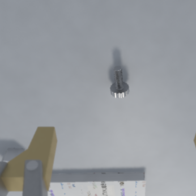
how far to the bolt from the fingertips
I need it in metres. Answer in JSON.
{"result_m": 0.133}
